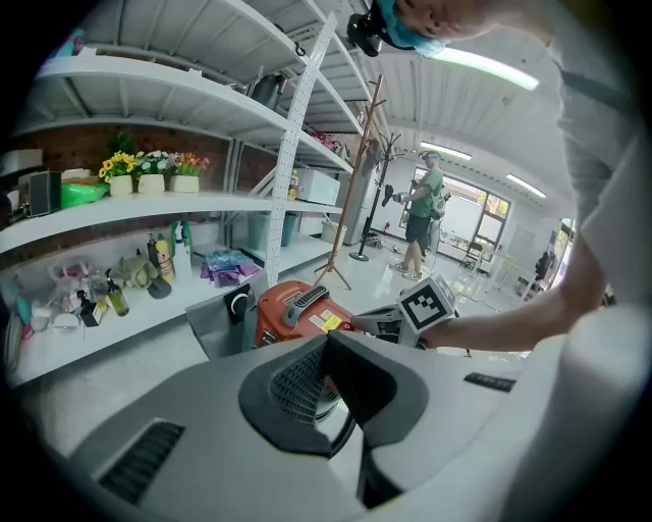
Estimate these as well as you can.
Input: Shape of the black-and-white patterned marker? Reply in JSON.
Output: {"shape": "square"}
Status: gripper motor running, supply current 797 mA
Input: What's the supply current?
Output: 797 mA
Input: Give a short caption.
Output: Gripper near shelves in a bright room
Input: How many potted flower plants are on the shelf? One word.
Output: Three
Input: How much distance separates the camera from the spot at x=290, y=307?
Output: 0.29 m
